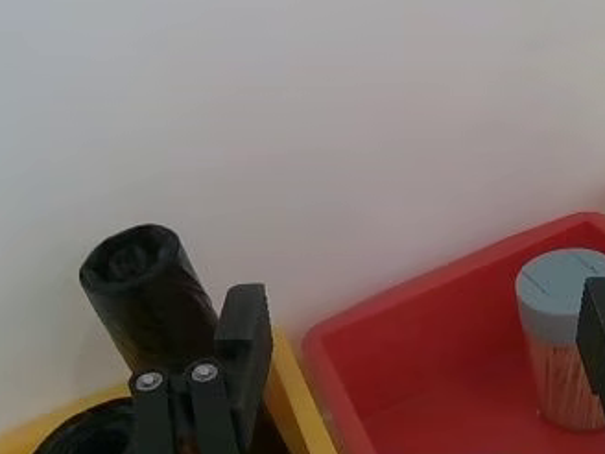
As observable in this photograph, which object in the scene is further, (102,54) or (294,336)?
(294,336)

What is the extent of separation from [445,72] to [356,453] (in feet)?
0.635

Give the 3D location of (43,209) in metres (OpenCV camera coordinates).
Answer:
(-0.112, -0.008, 0.335)

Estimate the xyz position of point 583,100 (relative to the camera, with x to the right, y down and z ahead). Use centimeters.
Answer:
(16.2, -7.3, 40.3)

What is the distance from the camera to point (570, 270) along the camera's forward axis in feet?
1.132

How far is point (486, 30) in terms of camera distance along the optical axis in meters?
0.369

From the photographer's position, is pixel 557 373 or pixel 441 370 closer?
pixel 557 373

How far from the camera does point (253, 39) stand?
337mm

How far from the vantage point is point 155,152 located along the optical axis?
1.120 ft

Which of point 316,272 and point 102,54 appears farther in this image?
point 316,272

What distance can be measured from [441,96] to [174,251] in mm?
162

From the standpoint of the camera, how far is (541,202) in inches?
16.44

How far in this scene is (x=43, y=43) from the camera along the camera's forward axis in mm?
312

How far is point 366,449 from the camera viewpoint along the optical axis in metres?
0.320

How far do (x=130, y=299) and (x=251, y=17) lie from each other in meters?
0.136

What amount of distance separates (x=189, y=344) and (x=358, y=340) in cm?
11.6

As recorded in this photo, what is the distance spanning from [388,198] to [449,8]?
4.01 inches

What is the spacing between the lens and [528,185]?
41.0cm

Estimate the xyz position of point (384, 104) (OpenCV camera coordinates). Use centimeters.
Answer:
(4.2, -6.2, 36.7)

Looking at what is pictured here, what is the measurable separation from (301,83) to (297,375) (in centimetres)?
14.5

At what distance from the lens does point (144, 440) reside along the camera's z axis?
0.145 meters
